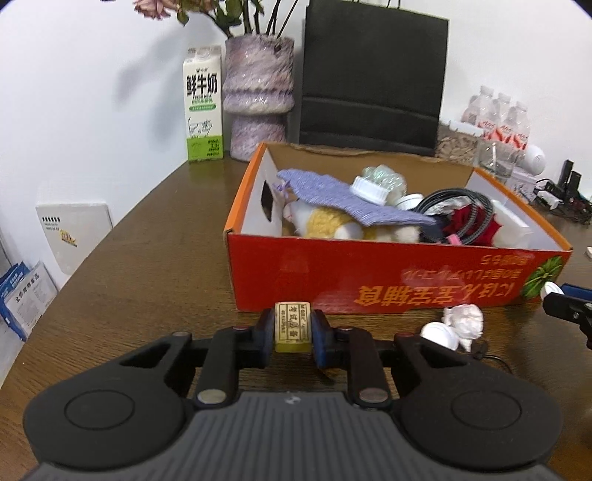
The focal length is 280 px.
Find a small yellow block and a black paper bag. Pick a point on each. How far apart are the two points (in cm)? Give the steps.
Small yellow block: at (292, 326), depth ≈ 13.1 cm
Black paper bag: at (370, 78), depth ≈ 40.3 cm
Offset in the image plane ≈ 35.9 cm
Depth offset = 40.3 - 13.1 = 27.2 cm
Distance = √(offset in the image plane² + depth offset²) = √(35.9² + 27.2²) = 45.0 cm
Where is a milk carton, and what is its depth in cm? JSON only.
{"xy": [204, 107], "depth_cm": 46.1}
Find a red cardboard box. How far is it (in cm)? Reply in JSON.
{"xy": [389, 274], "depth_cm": 17.9}
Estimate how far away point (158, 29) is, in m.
0.432
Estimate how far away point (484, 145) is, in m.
0.447
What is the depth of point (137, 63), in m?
0.478
